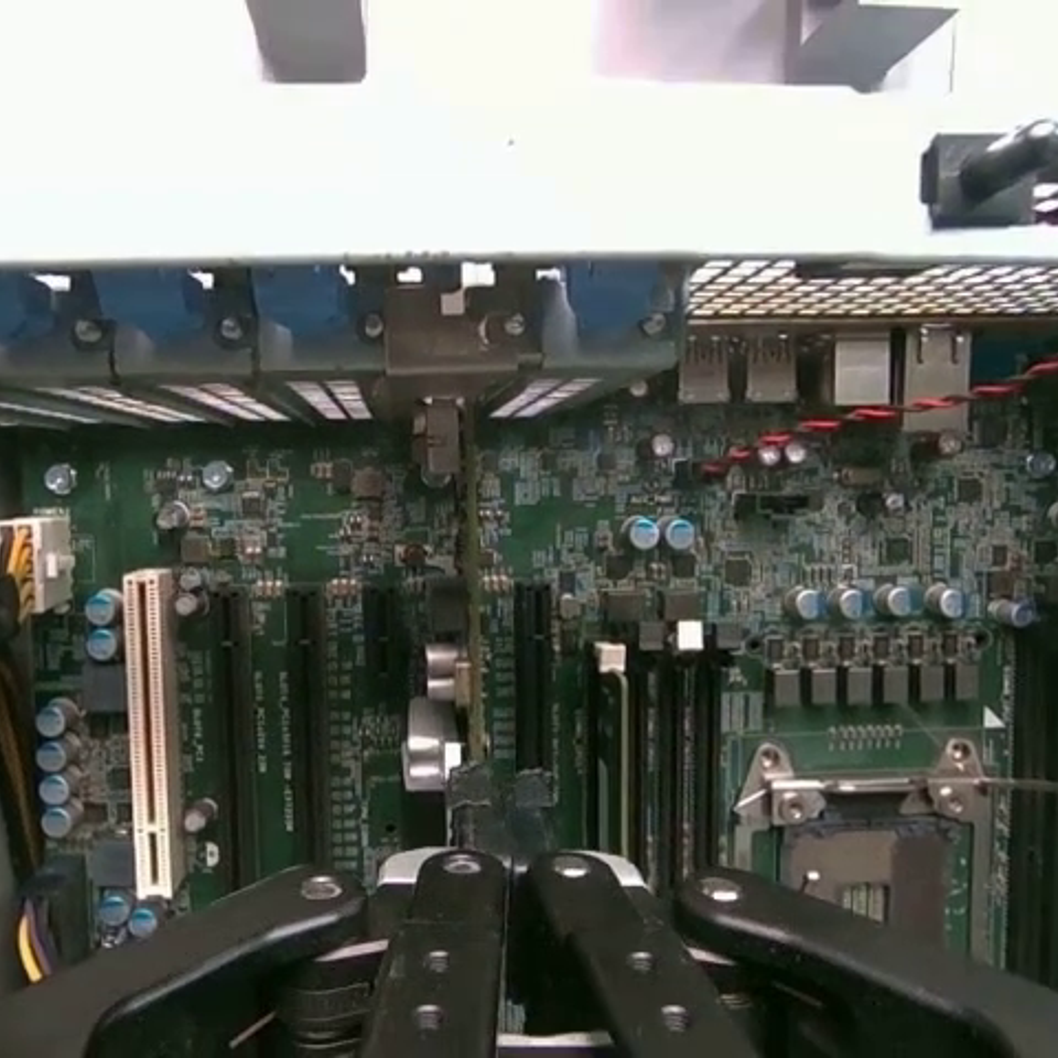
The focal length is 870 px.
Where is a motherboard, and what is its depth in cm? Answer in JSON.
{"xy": [721, 655], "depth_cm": 22.9}
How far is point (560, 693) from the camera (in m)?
0.241
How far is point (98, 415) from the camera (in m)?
0.199
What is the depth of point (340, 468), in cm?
23.4
